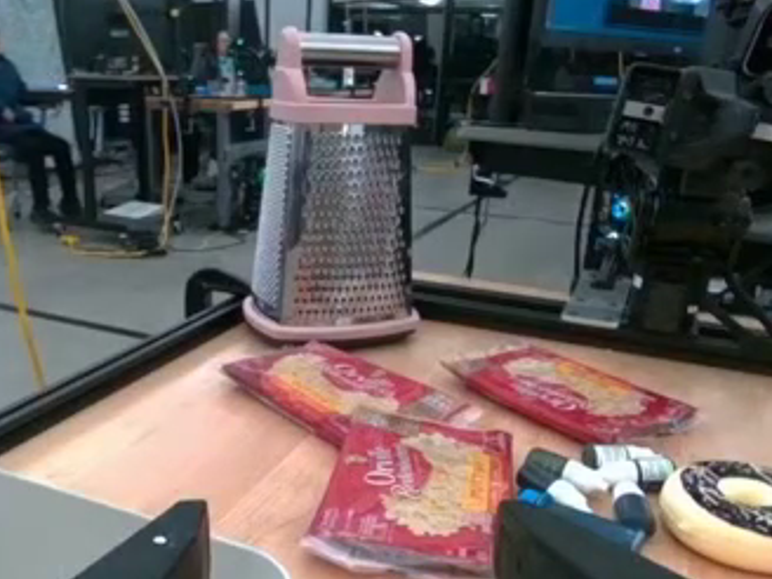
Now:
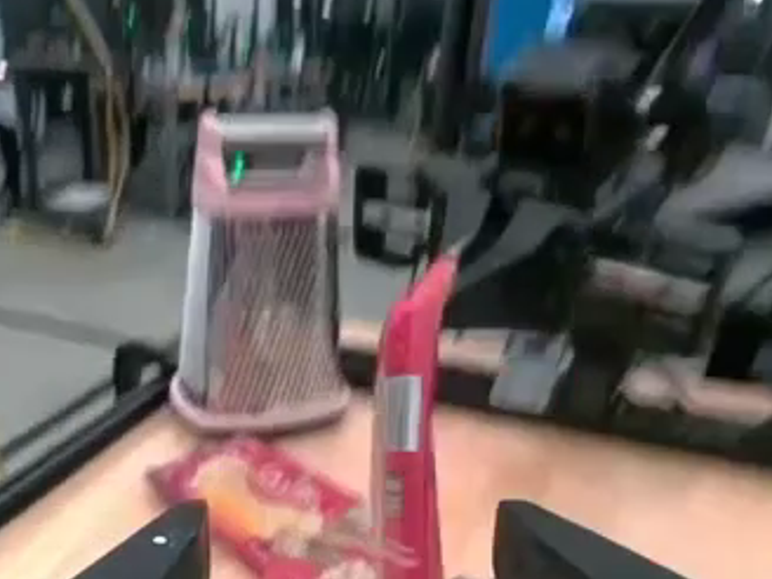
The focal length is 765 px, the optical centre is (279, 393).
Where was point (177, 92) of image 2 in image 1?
[231, 104]
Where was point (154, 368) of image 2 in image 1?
[225, 294]
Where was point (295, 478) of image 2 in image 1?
[369, 374]
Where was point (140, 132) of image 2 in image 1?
[194, 148]
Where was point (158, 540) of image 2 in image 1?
on the gripper
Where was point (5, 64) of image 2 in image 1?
[66, 82]
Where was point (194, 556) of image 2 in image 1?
on the gripper
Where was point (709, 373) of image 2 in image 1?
out of view
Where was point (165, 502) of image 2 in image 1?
[243, 395]
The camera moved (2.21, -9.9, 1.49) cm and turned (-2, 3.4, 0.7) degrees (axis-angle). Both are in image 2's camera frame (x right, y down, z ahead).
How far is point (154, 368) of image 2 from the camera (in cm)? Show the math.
Match in image 1: (225, 294)
Lens distortion: small
Without the rotation = (225, 294) rotated by (2, -3.4, -0.7) degrees = (177, 267)
Parallax in y = 267 - 368 = -101 px
Pixels from centre = 267 - 393 = -126 px
Depth = (focal length * move down - pixels from centre * move ahead) / parallax = (765 * (-9.9) - (-126) * 1.49) / (-101) = (-7573.5 - (-187.74)) / (-101) = -7385.76 / (-101) = 73.1 cm
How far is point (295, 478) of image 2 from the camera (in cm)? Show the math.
Match in image 1: (369, 374)
Lens distortion: small
Without the rotation = (369, 374) rotated by (2, -3.4, -0.7) degrees = (323, 347)
Parallax in y = 347 - 478 = -131 px
Pixels from centre = 347 - 393 = -46 px
Depth = (focal length * move down - pixels from centre * move ahead) / parallax = (765 * (-9.9) - (-46) * 1.49) / (-131) = (-7573.5 - (-68.54)) / (-131) = -7504.96 / (-131) = 57.3 cm
